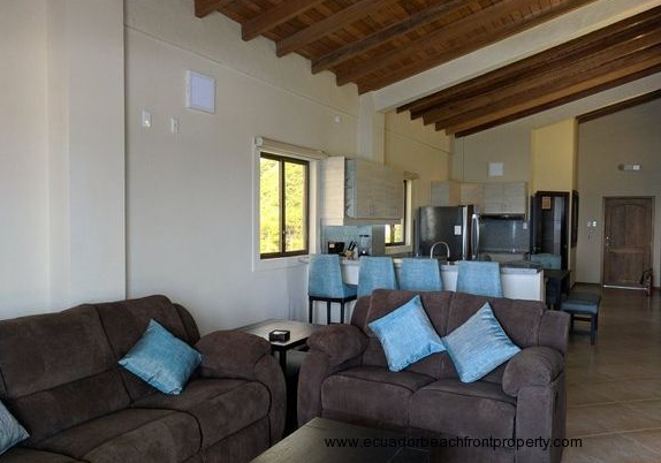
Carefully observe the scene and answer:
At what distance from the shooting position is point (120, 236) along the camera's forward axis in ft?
11.0

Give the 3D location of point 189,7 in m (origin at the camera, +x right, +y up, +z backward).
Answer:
(-1.10, 1.74, -3.97)

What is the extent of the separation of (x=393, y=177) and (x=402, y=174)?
0.34 metres

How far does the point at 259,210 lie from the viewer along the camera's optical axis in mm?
4804

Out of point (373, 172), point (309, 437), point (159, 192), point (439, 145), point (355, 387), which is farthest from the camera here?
point (439, 145)

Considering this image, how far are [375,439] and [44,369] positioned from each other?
1595 millimetres

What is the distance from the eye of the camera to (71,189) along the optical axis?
3024mm

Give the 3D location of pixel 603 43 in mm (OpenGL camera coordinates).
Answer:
(3479, 2396, -6551)

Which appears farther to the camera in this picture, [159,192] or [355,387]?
[159,192]

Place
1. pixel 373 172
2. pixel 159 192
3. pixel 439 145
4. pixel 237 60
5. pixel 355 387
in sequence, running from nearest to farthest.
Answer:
pixel 355 387
pixel 159 192
pixel 237 60
pixel 373 172
pixel 439 145

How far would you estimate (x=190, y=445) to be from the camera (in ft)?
7.90

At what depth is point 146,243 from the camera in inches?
143

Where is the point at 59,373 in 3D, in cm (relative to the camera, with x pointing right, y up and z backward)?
(-132, -69, -249)

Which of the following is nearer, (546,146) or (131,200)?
(131,200)

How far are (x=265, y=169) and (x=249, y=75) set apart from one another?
92 cm

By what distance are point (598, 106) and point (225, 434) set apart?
8.55 meters

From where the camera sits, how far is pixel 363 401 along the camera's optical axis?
2.98 metres

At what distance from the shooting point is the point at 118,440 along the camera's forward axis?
85.3 inches

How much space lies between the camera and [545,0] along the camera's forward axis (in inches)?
201

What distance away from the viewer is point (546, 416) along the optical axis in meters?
2.56

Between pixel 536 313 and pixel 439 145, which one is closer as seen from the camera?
pixel 536 313

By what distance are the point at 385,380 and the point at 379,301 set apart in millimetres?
726

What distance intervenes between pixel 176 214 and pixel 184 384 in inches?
57.5
